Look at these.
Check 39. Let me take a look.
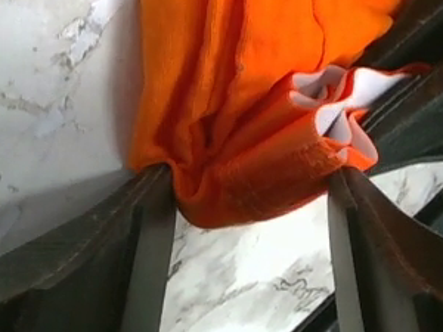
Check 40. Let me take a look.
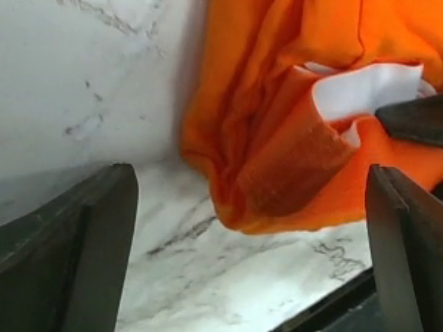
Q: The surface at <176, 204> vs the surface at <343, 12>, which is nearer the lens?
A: the surface at <343, 12>
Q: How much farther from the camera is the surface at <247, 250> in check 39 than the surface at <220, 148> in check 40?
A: 33 millimetres
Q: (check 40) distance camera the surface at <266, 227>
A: 162 millimetres
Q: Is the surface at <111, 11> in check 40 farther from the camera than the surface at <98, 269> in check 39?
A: yes
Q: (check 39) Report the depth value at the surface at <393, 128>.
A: 160 millimetres
